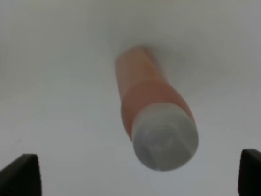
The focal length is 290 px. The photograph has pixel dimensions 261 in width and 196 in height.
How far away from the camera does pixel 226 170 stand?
0.294m

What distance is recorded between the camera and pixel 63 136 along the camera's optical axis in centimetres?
25.7

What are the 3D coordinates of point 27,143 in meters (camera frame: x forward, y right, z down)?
(0.255, -0.091, 0.040)

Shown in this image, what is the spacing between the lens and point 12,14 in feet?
0.710

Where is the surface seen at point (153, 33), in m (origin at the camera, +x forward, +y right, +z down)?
(0.236, 0.019, -0.053)

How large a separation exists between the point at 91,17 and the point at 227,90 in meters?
0.137

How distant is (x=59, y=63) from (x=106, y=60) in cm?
3.9

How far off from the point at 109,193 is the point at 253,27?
0.668ft

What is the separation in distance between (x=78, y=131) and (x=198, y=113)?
0.112 meters

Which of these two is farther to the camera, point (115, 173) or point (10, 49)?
point (115, 173)

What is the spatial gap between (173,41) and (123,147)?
0.354 ft

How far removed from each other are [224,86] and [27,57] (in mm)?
172

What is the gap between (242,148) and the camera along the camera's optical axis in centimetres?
28.7

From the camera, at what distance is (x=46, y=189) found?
10.82 inches

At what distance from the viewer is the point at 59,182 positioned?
0.274 metres

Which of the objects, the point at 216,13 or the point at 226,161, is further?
the point at 226,161

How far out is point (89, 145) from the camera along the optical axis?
264mm

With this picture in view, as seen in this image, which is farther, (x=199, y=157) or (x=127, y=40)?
(x=199, y=157)

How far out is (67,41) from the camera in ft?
0.760

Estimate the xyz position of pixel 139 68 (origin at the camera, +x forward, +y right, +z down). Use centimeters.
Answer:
(19.3, 0.6, -2.0)

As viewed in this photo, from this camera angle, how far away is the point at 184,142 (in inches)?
5.50
